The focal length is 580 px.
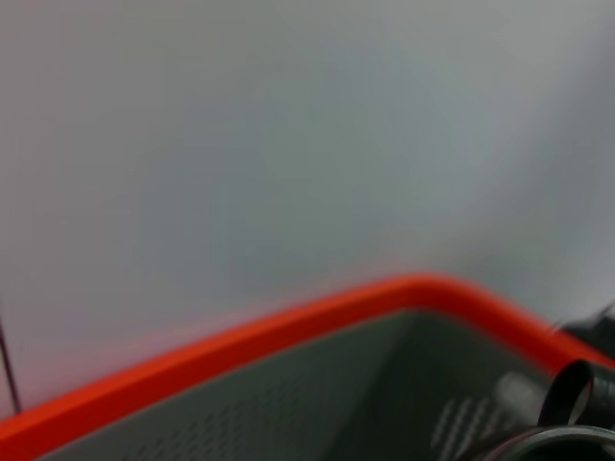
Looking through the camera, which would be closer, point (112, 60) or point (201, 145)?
point (112, 60)

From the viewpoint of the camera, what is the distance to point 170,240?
270mm

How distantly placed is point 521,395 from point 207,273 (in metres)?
0.22

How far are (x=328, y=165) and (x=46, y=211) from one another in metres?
0.14

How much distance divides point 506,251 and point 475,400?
0.12 m

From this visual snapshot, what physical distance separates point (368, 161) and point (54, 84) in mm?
169

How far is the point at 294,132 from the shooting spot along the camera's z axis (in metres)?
0.28

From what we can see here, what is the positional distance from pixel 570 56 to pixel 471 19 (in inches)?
4.15

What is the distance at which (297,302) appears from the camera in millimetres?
350

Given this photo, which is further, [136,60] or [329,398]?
[329,398]

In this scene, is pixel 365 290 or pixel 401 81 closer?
pixel 401 81

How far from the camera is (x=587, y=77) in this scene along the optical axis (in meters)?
0.40

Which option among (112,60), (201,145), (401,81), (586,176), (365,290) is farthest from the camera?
(586,176)

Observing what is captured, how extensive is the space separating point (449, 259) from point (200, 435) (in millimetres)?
210

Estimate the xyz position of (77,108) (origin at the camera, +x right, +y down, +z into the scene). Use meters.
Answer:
(-0.081, -0.046, 0.213)

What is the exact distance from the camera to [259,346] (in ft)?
1.07

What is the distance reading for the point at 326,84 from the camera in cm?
27.4

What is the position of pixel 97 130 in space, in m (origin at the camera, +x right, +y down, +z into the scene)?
(-0.077, -0.039, 0.222)

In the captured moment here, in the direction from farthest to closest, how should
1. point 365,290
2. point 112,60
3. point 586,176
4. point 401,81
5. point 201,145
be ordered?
1. point 586,176
2. point 365,290
3. point 401,81
4. point 201,145
5. point 112,60

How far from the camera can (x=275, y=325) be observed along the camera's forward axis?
0.33 metres

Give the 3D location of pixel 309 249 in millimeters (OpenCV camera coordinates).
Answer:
(5, 8, 331)

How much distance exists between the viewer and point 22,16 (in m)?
0.19

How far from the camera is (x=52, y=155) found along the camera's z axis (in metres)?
0.22
